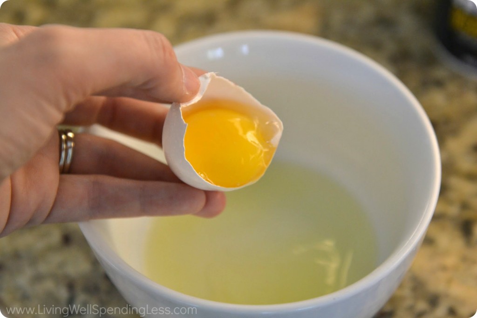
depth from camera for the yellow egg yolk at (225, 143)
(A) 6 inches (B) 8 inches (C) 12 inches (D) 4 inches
(C) 12 inches
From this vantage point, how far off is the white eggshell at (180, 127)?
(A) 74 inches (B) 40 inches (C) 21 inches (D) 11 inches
(D) 11 inches
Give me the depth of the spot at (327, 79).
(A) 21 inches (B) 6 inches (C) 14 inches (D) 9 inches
(C) 14 inches
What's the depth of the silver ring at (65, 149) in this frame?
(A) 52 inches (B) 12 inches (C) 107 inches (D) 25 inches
(B) 12 inches
